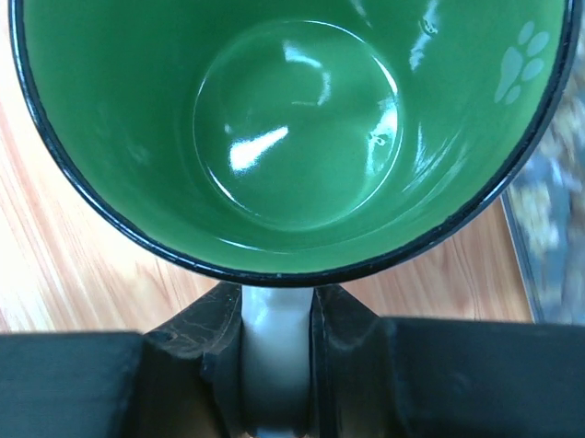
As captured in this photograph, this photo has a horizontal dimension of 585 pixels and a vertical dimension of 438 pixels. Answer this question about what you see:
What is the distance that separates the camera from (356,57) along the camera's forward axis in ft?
0.485

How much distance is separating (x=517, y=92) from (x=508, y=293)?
0.661ft

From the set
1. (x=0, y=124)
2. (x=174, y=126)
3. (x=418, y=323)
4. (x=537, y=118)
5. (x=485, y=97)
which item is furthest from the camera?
(x=0, y=124)

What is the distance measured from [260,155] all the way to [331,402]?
102 mm

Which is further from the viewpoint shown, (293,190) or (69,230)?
(69,230)

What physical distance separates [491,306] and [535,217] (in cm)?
6.1

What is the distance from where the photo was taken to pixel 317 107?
15.2cm

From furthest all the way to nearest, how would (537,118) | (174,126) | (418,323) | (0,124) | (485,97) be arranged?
(0,124), (174,126), (485,97), (537,118), (418,323)

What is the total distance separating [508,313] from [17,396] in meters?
0.276

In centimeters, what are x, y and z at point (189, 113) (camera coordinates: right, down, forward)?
(-3.8, -3.9, 14.4)

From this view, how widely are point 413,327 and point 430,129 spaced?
0.102 m

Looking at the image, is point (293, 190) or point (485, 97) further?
point (293, 190)

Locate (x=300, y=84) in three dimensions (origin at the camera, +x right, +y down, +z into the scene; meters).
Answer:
(0.003, -0.051, 0.150)

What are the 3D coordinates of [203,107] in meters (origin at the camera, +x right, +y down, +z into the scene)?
(-0.034, -0.042, 0.148)

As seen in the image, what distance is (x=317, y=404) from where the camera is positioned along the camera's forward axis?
0.088 m

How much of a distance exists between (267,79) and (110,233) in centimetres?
16.0

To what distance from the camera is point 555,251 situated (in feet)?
0.789

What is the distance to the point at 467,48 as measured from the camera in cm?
10.4

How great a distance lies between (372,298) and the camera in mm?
253

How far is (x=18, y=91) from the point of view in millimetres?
236

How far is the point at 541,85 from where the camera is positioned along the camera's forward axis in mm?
77

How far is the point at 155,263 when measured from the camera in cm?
25.3
